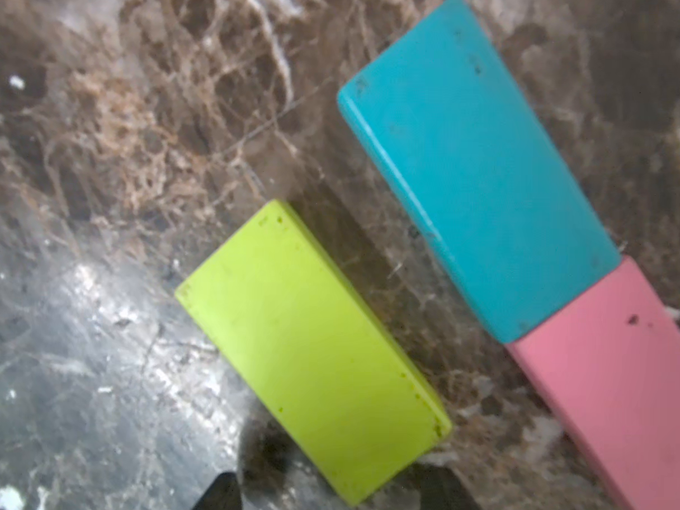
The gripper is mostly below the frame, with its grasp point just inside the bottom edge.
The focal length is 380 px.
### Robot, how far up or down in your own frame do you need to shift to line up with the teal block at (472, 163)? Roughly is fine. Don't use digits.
seven centimetres up

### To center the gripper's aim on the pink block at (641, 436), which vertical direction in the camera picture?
up

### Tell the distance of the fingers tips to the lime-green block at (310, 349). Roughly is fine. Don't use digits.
four centimetres

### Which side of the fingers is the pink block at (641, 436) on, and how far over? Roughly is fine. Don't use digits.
seven centimetres right

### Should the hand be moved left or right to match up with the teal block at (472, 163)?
right

